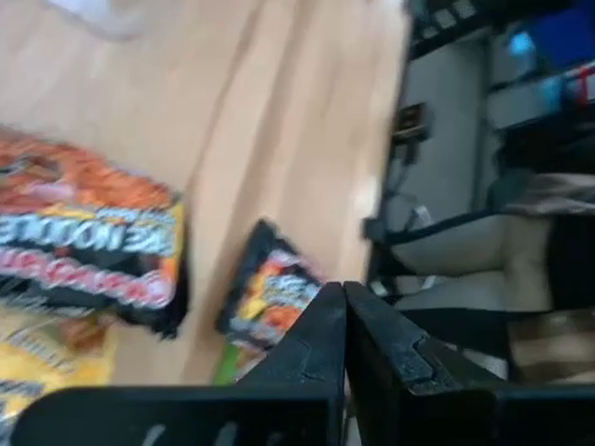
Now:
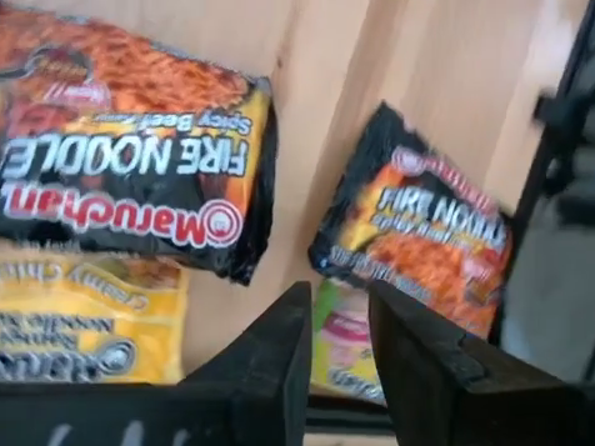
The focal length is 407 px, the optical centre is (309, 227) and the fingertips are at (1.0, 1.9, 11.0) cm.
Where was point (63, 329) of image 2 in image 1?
out of view
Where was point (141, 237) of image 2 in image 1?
[95, 296]
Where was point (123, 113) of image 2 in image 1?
[85, 205]
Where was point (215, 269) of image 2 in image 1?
[152, 323]
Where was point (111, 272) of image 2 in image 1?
[51, 337]
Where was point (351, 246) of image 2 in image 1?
[247, 317]
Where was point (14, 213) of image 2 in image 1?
out of view
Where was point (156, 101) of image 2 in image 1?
[110, 200]
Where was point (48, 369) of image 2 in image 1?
out of view
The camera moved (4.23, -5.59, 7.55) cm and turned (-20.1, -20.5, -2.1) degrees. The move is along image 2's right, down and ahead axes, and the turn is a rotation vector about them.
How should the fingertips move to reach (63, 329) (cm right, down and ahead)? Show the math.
Match in image 1: out of view, so can't triangulate
Depth by eye ≈ 20.6 cm
Right of the camera ≈ -12.6 cm
Down from the camera ≈ 5.2 cm
Offset = (right, down, depth) - fingertips = (-12.6, 5.2, 20.6) - (1.0, 1.9, 11.0) = (-13.6, 3.3, 9.6) cm
Would closing now pinch that exact spot? no
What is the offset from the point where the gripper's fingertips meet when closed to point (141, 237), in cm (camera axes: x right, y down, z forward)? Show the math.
Match in image 1: (95, 296)
Lens distortion: small
Corrected for the turn = (95, 296) rotated by (20.1, 20.5, 2.1) degrees = (258, 146)
Shift in x = 258 - 141 = 117 px
Pixels from centre = 258 - 309 = -51 px
Depth = (focal length × move right - pixels from centre × move ahead) / shift = (407 × 4.23 - (-51) × 7.55) / 117 = (1721.61 - (-385.05)) / 117 = 2106.66 / 117 = 18.0 cm
Right of the camera = (x - centre x) × depth / focal length = (141 - 309) × 18.0 / 407 = -7.4 cm
Down from the camera = (y - centre y) × depth / focal length = (237 - 227) × 18.0 / 407 = 0.4 cm
Offset = (right, down, depth) - fingertips = (-7.4, 0.4, 18.0) - (1.0, 1.9, 11.0) = (-8.4, -1.5, 7.0) cm
Would closing now pinch that exact spot? no
